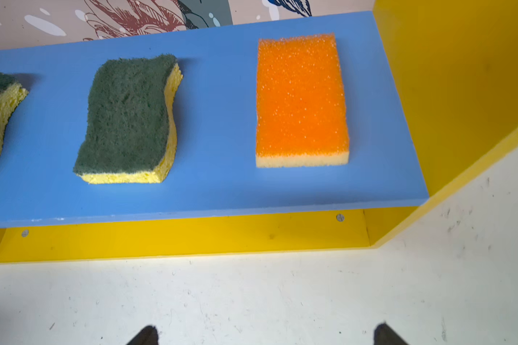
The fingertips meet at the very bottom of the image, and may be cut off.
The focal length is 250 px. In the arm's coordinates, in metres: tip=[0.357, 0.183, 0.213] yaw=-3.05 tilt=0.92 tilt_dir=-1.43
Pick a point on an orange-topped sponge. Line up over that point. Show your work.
Orange-topped sponge: pixel (302, 110)
Going straight down, the gripper lands at: (277, 327)
Gap right in the image ≈ 0.027 m
Gap up in the image ≈ 0.140 m
Image right, in the arm's axes = (cos(yaw), sin(yaw)) = (cos(-3.05), sin(-3.05)) = (-0.996, -0.091)
Image up, in the arm's axes = (-sin(yaw), cos(yaw)) = (0.091, -0.996)
Move = gap right × image right + gap up × image up = 0.027 × (-0.996, -0.091) + 0.140 × (0.091, -0.996) = (-0.014, -0.142) m
New position = tip + move = (0.357, 0.183) + (-0.014, -0.142) = (0.343, 0.041) m
Distance to move = √((-0.014)² + (-0.142)²) = 0.143 m
Lined up already (within 0.02 m)? 0.143 ≥ 0.02, so no
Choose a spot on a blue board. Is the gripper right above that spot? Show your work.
Blue board: pixel (33, 192)
Going straight down, the gripper lands at: (277, 327)
Gap right in the image ≈ -0.196 m
Gap up in the image ≈ 0.097 m
Image right, in the arm's axes = (cos(yaw), sin(yaw)) = (cos(-3.05), sin(-3.05)) = (-0.996, -0.091)
Image up, in the arm's axes = (-sin(yaw), cos(yaw)) = (0.091, -0.996)
Move = gap right × image right + gap up × image up = -0.196 × (-0.996, -0.091) + 0.097 × (0.091, -0.996) = (0.204, -0.079) m
New position = tip + move = (0.357, 0.183) + (0.204, -0.079) = (0.561, 0.104) m
Distance to move = √(0.204² + (-0.079)²) = 0.219 m
Lined up (within 0.02 m)? 0.219 ≥ 0.02, so no
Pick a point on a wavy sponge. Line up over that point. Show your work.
Wavy sponge: pixel (130, 145)
Going straight down, the gripper lands at: (277, 327)
Gap right in the image ≈ -0.104 m
Gap up in the image ≈ 0.119 m
Image right, in the arm's axes = (cos(yaw), sin(yaw)) = (cos(-3.05), sin(-3.05)) = (-0.996, -0.091)
Image up, in the arm's axes = (-sin(yaw), cos(yaw)) = (0.091, -0.996)
Move = gap right × image right + gap up × image up = -0.104 × (-0.996, -0.091) + 0.119 × (0.091, -0.996) = (0.114, -0.109) m
New position = tip + move = (0.357, 0.183) + (0.114, -0.109) = (0.471, 0.074) m
Distance to move = √(0.114² + (-0.109)²) = 0.158 m
Lined up already (within 0.02 m)? 0.158 ≥ 0.02, so no
